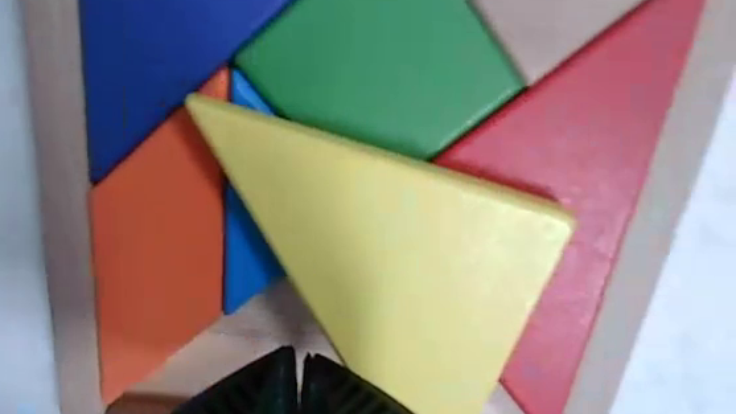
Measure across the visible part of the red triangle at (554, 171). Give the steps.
Actual size ≈ 3.5 cm
Endpoints: (463, 139), (635, 200)
Size in the image = √((635 - 463)² + (200 - 139)²) = 182 px
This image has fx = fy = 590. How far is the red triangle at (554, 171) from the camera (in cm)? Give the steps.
Depth = focal length · actual size / size in the image = 590 · 3.5 / 182 = 11.3 cm
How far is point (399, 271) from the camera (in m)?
0.107
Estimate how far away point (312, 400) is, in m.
0.114
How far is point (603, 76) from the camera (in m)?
0.103
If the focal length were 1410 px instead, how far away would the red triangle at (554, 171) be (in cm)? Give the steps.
Depth = focal length · actual size / size in the image = 1410 · 3.5 / 182 = 27.1 cm
